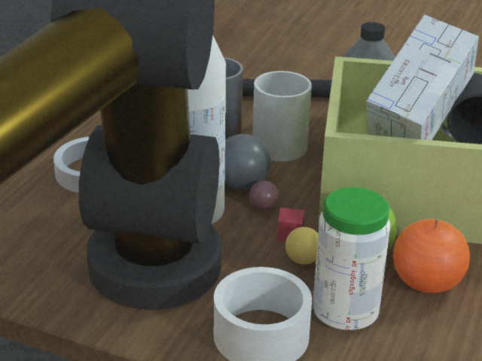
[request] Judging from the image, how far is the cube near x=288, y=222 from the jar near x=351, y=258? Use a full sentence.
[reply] A straight line from the cube near x=288, y=222 to the jar near x=351, y=258 would be 6.7in long.
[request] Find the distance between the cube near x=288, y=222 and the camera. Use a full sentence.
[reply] The picture puts the cube near x=288, y=222 at a depth of 40.1in.
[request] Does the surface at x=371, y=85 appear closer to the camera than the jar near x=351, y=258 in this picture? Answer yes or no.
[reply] no
